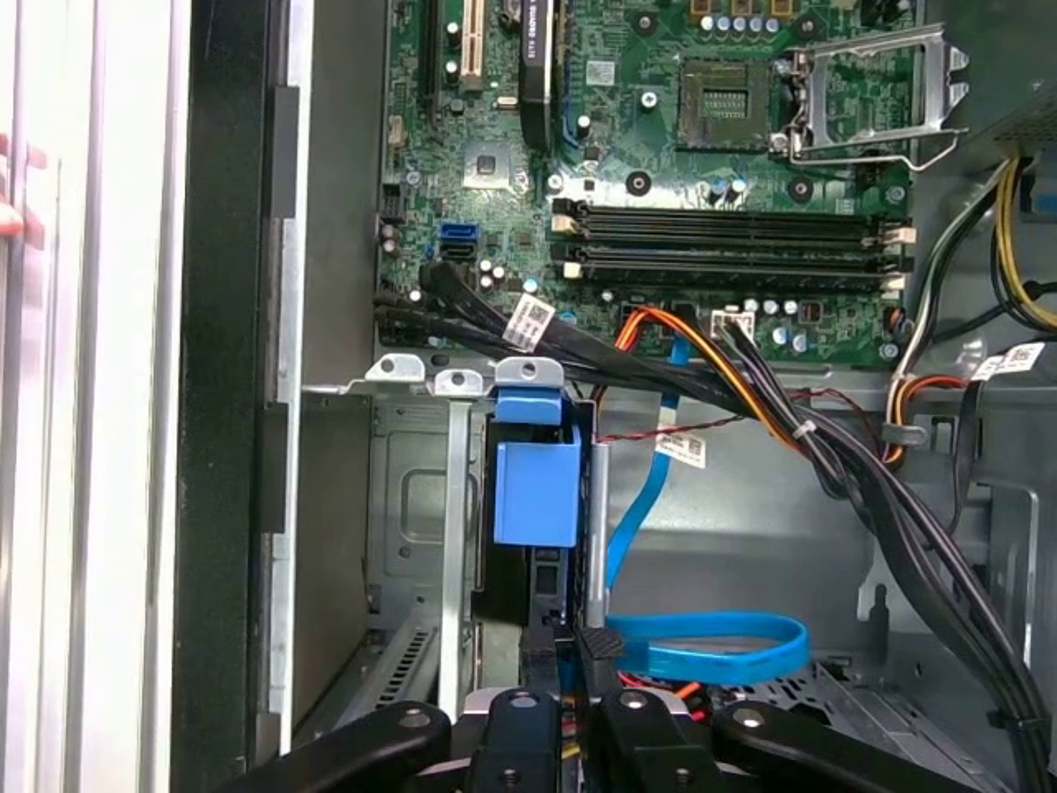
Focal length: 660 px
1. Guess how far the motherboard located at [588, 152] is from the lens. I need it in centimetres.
30.6 centimetres
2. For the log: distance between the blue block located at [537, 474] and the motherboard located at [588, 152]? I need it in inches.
7.7 inches
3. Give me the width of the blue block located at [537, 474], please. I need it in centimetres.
2.1 centimetres
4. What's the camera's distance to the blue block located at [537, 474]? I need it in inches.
6.6 inches
